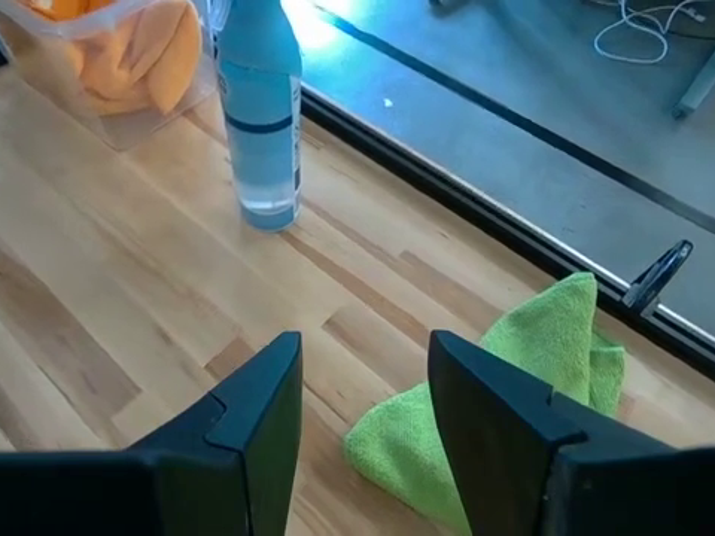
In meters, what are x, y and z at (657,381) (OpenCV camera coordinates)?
(0.247, 0.094, 0.414)

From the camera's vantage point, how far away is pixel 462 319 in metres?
0.428

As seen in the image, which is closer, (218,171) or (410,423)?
(410,423)

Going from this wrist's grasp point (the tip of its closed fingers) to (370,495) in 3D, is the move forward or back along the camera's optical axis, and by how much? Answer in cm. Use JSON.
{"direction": "forward", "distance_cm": 23.1}

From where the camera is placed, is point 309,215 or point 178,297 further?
point 309,215

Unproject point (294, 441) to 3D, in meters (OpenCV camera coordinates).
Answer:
(-0.012, 0.033, 0.090)

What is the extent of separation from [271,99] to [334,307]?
180 millimetres

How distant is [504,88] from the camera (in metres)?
2.072

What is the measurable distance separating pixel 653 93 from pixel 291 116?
2300mm

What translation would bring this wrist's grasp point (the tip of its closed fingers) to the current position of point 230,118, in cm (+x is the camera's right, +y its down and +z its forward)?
(-9.8, -12.9, 24.2)

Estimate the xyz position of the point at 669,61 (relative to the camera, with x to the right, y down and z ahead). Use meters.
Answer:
(1.411, -0.938, 2.277)

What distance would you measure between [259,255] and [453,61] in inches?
78.58

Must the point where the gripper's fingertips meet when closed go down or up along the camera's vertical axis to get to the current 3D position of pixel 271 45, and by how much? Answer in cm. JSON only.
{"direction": "up", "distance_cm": 16.2}

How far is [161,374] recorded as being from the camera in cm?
37.1

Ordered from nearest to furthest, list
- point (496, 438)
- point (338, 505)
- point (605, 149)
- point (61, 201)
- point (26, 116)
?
point (496, 438), point (338, 505), point (61, 201), point (26, 116), point (605, 149)

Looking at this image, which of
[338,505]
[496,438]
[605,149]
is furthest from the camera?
[605,149]

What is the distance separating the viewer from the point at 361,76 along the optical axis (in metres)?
2.041

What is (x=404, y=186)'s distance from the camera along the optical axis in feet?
1.664

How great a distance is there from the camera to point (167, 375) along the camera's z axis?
37.1cm

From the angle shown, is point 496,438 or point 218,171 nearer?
point 496,438

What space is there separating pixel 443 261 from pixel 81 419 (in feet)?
1.081

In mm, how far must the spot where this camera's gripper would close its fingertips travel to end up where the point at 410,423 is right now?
261

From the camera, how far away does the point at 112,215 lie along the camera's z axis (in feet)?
1.479

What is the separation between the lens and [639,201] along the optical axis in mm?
1766

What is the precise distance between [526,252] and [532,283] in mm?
32

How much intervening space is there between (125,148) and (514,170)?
1.551 meters

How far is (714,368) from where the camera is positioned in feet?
1.363
